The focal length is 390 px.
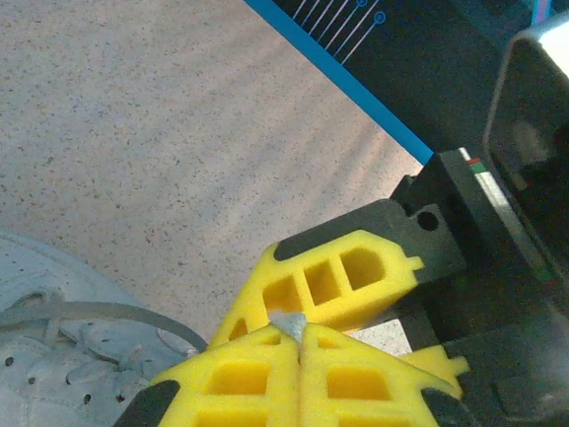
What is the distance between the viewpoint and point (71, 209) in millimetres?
290

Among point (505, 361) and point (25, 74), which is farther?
point (25, 74)

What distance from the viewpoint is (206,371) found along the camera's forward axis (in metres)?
0.069

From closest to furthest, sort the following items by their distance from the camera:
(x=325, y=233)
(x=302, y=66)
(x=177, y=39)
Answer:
(x=325, y=233) < (x=177, y=39) < (x=302, y=66)

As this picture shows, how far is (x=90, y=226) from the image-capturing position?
291 millimetres

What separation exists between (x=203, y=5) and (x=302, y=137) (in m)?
0.228

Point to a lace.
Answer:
[291, 323]

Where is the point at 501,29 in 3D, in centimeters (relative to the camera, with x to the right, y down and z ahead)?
(29.8, -25.4, 50.9)

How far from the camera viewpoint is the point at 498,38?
51.6 centimetres

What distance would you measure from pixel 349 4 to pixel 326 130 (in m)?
0.227

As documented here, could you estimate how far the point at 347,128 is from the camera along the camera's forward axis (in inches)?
21.11

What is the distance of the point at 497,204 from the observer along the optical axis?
10.8cm

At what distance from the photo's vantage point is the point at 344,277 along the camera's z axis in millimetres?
105

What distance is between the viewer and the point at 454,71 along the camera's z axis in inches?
22.29

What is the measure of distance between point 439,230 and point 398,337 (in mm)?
318

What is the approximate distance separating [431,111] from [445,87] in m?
0.045

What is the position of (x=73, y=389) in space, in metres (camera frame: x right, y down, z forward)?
(-0.092, 0.076, 0.170)
